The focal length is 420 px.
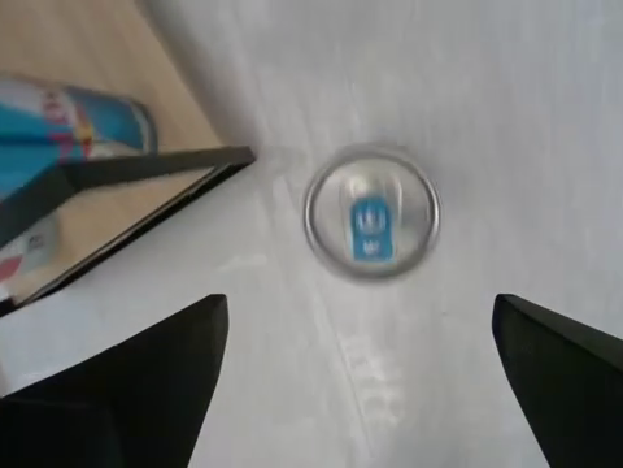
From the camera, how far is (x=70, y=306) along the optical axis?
1.139 ft

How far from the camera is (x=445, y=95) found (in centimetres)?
26.3

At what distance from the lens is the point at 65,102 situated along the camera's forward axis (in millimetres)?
187

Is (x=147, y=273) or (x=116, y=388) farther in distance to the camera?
(x=147, y=273)

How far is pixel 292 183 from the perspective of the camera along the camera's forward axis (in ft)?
0.959

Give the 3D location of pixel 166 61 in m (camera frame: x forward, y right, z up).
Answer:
(0.248, -0.085, 0.101)

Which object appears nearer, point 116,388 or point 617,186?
point 116,388

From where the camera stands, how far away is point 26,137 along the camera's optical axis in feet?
0.535

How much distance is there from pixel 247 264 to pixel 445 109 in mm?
173

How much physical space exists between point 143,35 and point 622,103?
0.939 ft

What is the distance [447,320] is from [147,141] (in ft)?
0.742

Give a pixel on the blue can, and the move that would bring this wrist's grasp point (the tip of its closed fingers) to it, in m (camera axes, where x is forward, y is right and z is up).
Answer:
(371, 222), offset (0.178, 0.030, 0.028)

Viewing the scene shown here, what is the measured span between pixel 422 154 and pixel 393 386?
169 millimetres

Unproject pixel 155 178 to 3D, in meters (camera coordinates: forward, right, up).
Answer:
(0.164, -0.061, 0.021)

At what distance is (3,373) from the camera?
1.232ft

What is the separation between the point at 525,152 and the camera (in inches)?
10.27

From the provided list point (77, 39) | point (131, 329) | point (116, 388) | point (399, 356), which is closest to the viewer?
point (116, 388)

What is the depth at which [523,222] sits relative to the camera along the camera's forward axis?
0.269 meters
